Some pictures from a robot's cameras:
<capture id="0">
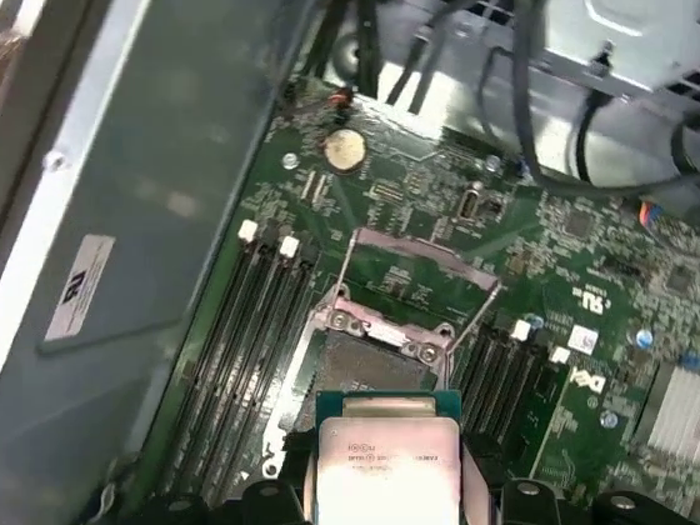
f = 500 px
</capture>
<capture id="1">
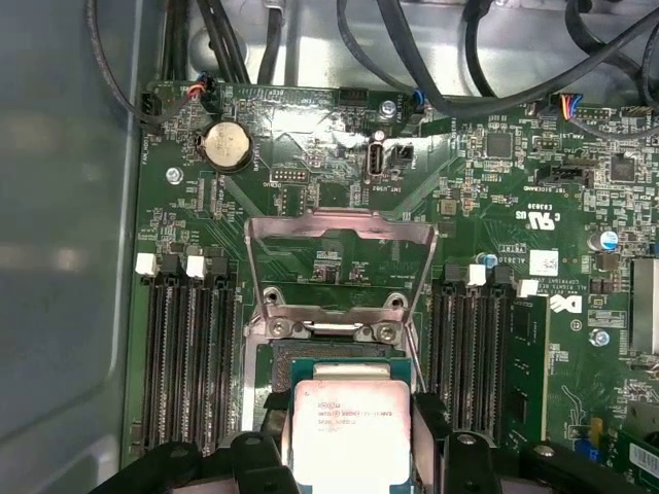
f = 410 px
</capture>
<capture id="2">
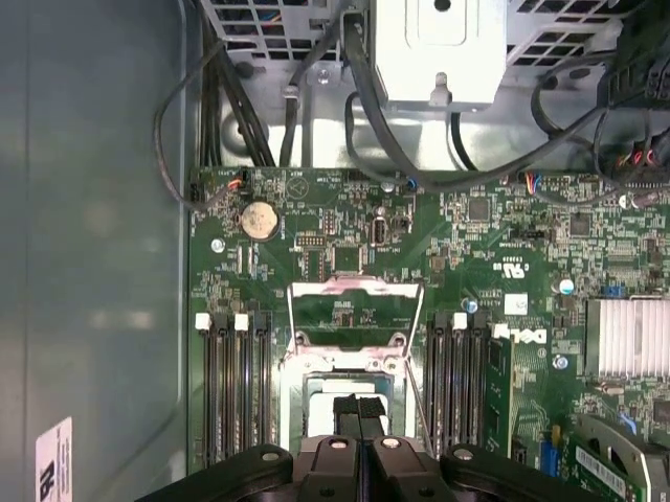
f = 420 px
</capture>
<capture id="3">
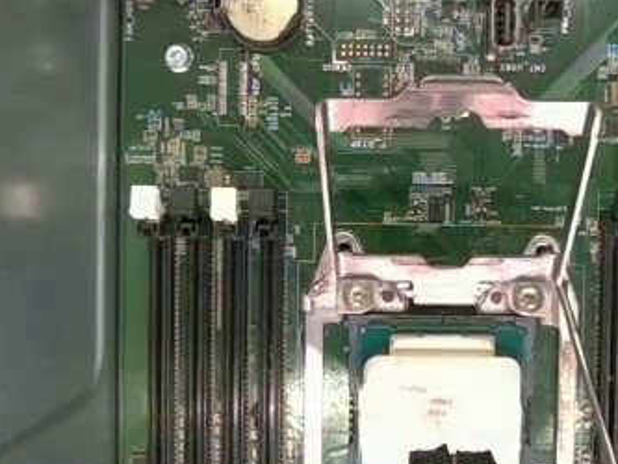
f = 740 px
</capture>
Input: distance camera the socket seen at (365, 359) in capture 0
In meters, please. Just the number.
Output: 0.244
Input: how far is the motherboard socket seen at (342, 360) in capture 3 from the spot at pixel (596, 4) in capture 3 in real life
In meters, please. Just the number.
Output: 0.124
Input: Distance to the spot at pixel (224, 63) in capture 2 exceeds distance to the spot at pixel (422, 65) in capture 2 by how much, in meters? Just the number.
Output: 0.082
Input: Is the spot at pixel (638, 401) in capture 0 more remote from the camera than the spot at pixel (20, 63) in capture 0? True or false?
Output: true
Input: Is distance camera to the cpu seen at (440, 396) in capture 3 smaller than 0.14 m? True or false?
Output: false
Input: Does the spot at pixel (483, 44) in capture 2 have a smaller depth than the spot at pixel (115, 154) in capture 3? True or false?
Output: true
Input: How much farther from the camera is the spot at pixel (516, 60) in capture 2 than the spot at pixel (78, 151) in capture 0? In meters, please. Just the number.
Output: 0.133
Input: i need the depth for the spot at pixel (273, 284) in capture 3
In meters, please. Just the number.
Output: 0.210
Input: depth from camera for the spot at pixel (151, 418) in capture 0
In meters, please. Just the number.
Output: 0.249
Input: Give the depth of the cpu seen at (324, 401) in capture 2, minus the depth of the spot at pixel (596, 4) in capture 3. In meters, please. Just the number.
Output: 0.032
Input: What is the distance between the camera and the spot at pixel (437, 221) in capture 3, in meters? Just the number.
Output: 0.205
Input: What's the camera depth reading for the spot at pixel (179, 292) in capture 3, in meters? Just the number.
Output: 0.213
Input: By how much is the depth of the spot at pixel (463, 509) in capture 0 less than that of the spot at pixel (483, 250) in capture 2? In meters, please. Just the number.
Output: 0.096
